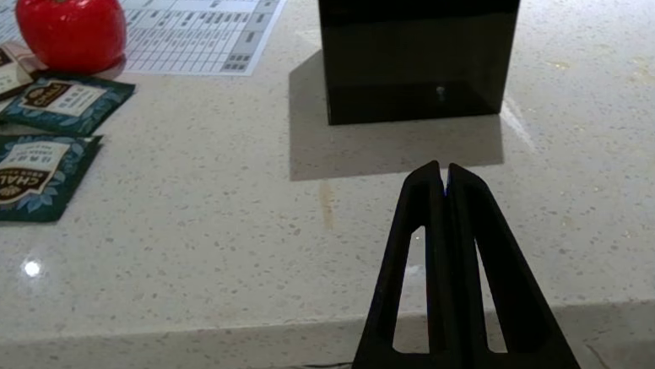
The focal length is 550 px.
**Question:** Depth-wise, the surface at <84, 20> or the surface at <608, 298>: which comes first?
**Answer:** surface at <608, 298>

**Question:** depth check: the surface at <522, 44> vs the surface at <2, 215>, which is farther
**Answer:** surface at <522, 44>

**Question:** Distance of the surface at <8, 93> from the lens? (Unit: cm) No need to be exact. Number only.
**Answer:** 47

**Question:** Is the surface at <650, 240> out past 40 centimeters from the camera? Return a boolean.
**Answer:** false

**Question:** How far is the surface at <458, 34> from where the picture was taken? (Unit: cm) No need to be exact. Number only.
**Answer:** 37

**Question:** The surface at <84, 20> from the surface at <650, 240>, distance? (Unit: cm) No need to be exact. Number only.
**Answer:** 44

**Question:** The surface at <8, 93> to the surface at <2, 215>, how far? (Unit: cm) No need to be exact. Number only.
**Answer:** 16

